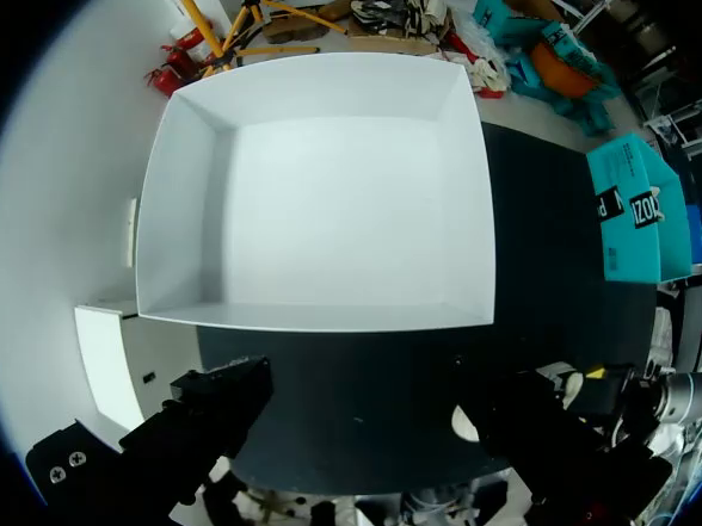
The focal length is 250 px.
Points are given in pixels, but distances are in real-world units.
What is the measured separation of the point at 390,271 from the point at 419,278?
0.042 m

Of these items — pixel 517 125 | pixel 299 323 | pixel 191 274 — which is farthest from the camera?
pixel 517 125

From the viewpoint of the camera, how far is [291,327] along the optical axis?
206 mm

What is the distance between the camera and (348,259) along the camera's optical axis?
0.345 meters

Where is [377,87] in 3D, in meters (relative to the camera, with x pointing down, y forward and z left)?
(-0.238, 0.280, -0.034)

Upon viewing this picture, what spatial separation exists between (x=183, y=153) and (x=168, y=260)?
0.156 m

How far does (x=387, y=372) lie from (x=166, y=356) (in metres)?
1.051

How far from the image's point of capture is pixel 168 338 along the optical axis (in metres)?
0.877

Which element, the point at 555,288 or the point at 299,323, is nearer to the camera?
the point at 299,323

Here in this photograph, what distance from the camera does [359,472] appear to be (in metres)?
0.334

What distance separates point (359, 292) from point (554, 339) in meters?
0.367

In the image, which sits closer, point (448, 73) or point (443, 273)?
point (448, 73)

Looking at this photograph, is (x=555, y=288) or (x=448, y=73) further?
(x=555, y=288)

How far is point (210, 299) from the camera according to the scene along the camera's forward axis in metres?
0.349

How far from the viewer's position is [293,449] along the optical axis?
339mm

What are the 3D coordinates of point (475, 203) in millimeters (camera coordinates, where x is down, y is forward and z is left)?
(-63, 233, -128)

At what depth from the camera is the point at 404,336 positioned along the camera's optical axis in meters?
0.339

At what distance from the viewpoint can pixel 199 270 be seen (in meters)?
0.346

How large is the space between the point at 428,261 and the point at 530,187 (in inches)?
9.40

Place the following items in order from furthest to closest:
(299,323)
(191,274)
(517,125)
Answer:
(517,125) → (191,274) → (299,323)

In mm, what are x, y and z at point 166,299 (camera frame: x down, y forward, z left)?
(45, 263, 242)

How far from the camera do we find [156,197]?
9.47 inches

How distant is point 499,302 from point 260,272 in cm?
36.1
